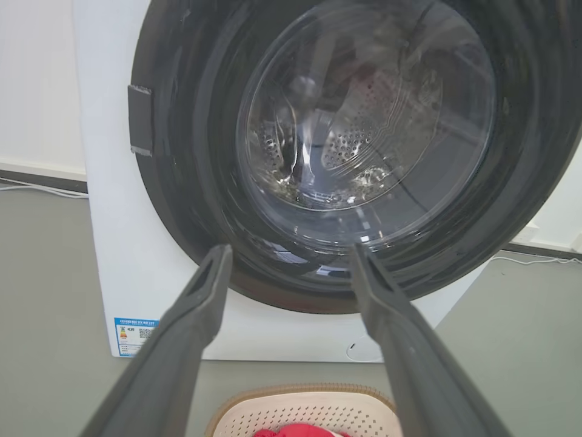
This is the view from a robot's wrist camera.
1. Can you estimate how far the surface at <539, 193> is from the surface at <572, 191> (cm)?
roughly 75.6 cm
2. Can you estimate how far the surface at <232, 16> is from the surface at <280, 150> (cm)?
roughly 14.7 cm
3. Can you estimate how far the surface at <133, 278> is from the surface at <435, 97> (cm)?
roughly 44.1 cm
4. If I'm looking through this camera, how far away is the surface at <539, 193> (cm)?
roughly 34.8 cm
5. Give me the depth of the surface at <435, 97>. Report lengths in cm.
roughly 33.7 cm
